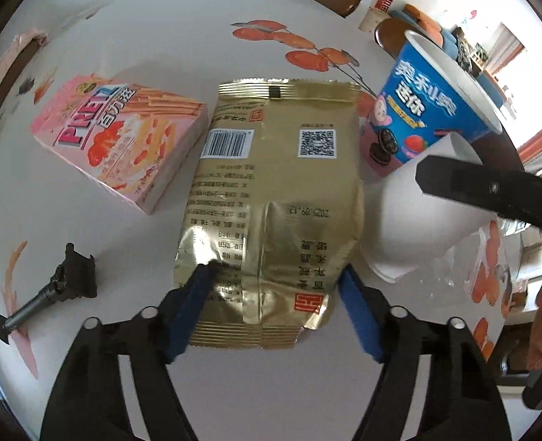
### How far away does pixel 262,366 sit from the point where this was shot (inches)? Round it.
about 5 inches

### Report the depth value at pixel 196,252. [inches] Round it.
about 5 inches

### nearer the camera? pixel 208,365 or pixel 203,271
pixel 203,271

### Tell me the distance from the viewpoint to pixel 241,324. [inches] Round it.
about 4 inches

### how far apart pixel 203,271 and pixel 412,56
[inches] Round it.
about 7 inches

